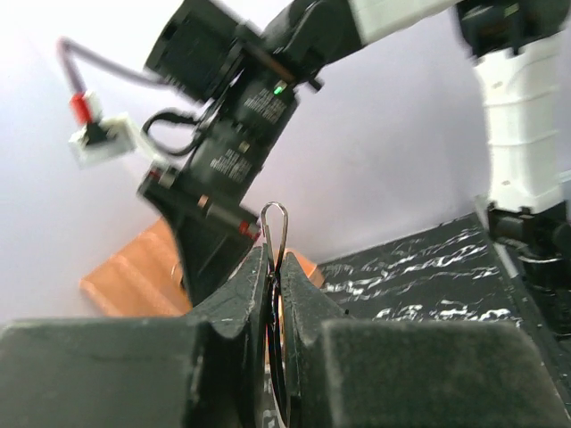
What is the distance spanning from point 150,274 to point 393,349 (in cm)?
86.2

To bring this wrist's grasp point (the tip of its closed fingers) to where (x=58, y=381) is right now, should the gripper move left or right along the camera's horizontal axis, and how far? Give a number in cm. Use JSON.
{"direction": "left", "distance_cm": 1.8}

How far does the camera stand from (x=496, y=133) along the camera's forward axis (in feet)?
1.357

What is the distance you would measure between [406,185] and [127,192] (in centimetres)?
68.8

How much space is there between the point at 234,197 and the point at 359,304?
1.508 ft

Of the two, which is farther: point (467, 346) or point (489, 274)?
point (489, 274)

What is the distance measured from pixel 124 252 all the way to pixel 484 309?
0.714 metres

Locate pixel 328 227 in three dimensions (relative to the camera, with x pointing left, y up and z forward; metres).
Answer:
(-0.122, -0.027, 0.858)

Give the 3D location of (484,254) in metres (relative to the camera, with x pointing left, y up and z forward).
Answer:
(-0.360, -0.066, 0.606)

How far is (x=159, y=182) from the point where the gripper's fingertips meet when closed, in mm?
147

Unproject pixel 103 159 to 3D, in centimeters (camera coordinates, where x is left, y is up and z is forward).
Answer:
(12.8, 4.2, 25.5)

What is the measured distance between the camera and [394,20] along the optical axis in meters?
0.283

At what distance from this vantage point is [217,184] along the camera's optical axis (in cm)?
27.6

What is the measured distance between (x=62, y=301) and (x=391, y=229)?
2.370ft

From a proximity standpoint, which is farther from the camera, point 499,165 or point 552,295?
point 552,295

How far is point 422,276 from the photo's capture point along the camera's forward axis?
2.093 ft

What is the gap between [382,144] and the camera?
0.732 m

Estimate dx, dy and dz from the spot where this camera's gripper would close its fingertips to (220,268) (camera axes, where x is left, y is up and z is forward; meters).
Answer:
(0.047, -0.025, 0.146)

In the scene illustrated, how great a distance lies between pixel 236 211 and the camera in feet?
0.910

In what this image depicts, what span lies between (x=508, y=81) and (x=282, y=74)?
0.896 feet

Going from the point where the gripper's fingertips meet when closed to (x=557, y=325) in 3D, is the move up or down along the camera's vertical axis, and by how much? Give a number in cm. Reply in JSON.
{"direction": "down", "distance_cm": 11.8}

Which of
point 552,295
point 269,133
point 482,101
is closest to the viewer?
point 269,133

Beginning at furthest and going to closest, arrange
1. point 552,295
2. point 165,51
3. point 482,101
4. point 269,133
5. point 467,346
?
1. point 482,101
2. point 552,295
3. point 269,133
4. point 165,51
5. point 467,346

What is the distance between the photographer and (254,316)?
7.8cm

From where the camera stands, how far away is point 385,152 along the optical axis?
2.421 ft

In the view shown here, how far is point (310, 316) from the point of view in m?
0.079

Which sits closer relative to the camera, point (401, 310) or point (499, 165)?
point (499, 165)
